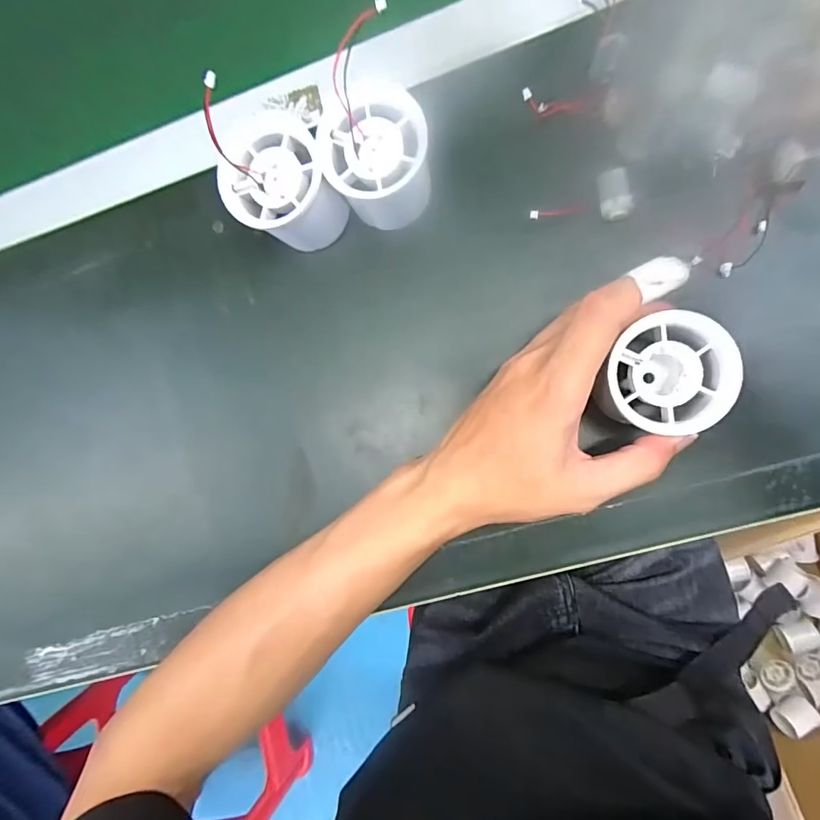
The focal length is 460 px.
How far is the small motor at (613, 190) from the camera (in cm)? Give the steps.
Endpoints: (608, 170), (620, 219)
Physical size ≈ 2.8 cm
Size in pixels = √((620 - 608)² + (219 - 170)²) = 50 px
Distance = focal length × physical size / size in pixels = 460 × 2.8 / 50 = 25.8 cm
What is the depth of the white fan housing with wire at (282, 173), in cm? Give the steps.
Endpoints: (252, 116), (320, 249)
Physical size ≈ 8.5 cm
Size in pixels = √((320 - 252)² + (249 - 116)²) = 149 px
Distance = focal length × physical size / size in pixels = 460 × 8.5 / 149 = 26.2 cm
